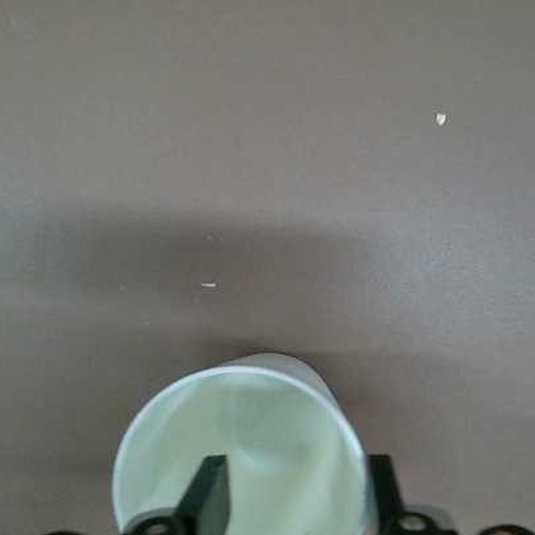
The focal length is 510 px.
How far ahead of the fingertips, along the gripper's axis, is the cup @ (242, 483) in metres?
Answer: 0.044 m
Lateral shift needed to align the end effector with the cup @ (242, 483) in metres?
Answer: 0.025 m left
Where does the cup @ (242, 483) lie vertically with respect to the gripper's line of approach, according to the wrist camera in metres?
Answer: 0.024 m down
